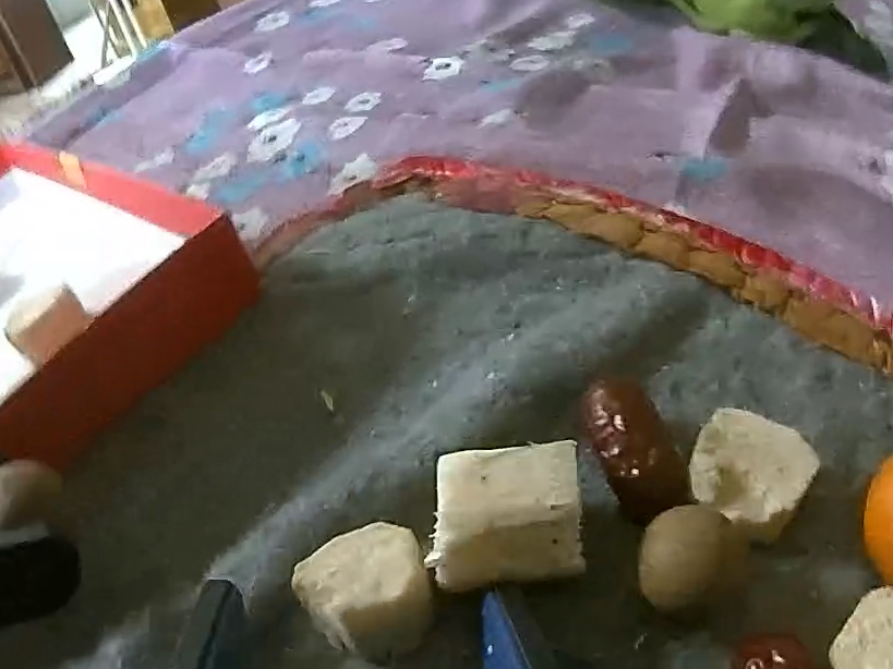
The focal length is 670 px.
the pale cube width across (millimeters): 24
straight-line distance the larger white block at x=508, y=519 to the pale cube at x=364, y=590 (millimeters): 30
